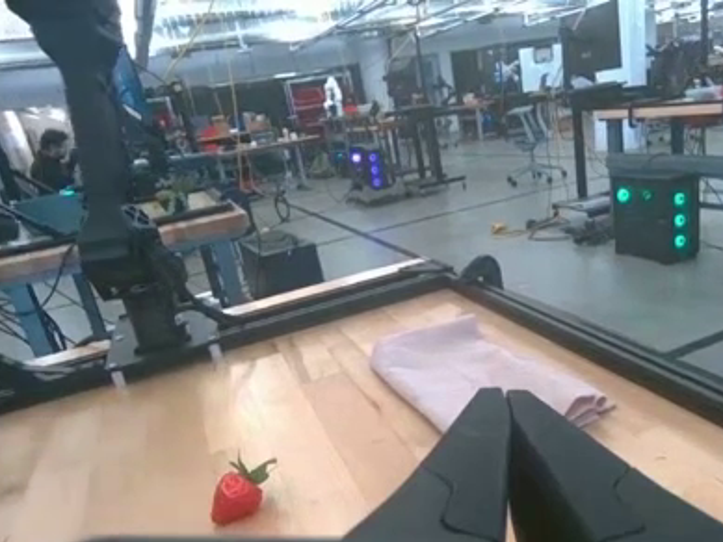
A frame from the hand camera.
To center the gripper on the strawberry seen at (236, 492), go left or right? Reply in plain English.
The side of the gripper that the strawberry seen at (236, 492) is on is the left.
What's the remaining forward stroke to the strawberry seen at (236, 492)? Use centimetres. Reply in plain English.
The forward offset of the strawberry seen at (236, 492) from the gripper's fingertips along the gripper's axis is 24.6 cm.
In the wrist camera, up or down from the end effector centerline, how far is the strawberry seen at (236, 492)? Use centimetres. Reply in plain English.
From the hand camera's perspective, the strawberry seen at (236, 492) is offset from the gripper centerline by 19.0 cm down.
